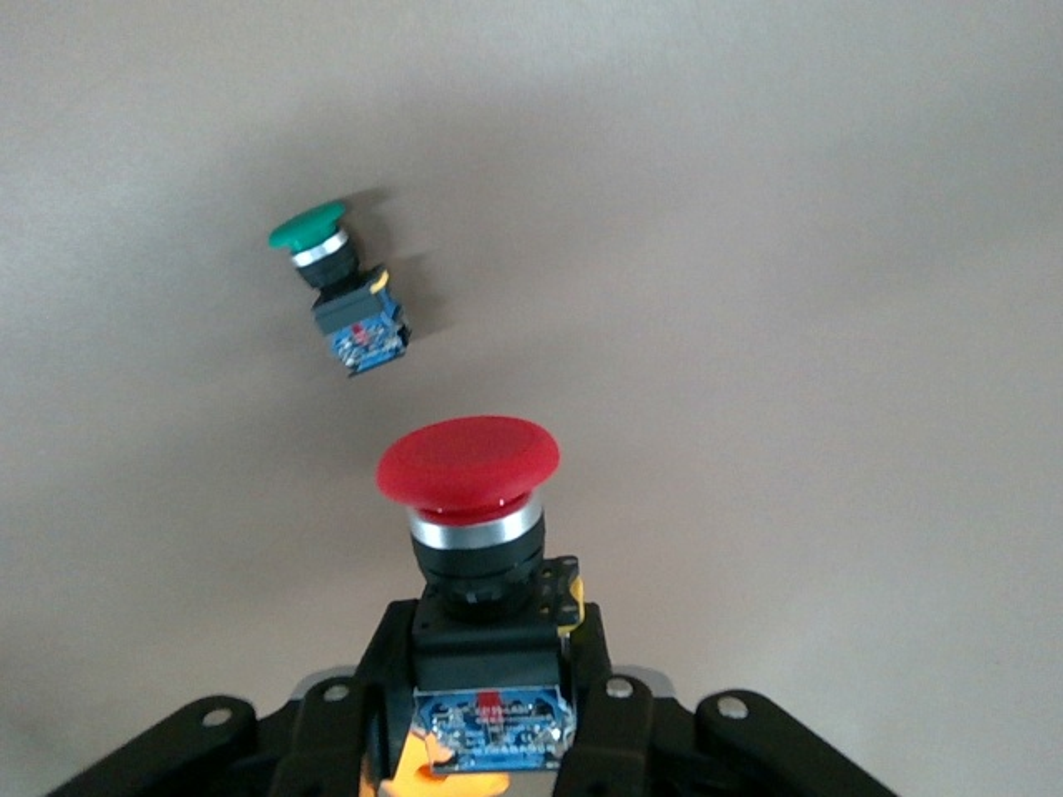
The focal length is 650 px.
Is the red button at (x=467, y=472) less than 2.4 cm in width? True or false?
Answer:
false
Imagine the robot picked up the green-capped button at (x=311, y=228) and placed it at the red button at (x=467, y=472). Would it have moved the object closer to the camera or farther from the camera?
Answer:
closer
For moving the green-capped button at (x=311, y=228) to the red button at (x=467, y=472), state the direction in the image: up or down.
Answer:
down
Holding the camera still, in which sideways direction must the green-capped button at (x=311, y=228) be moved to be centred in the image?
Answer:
right
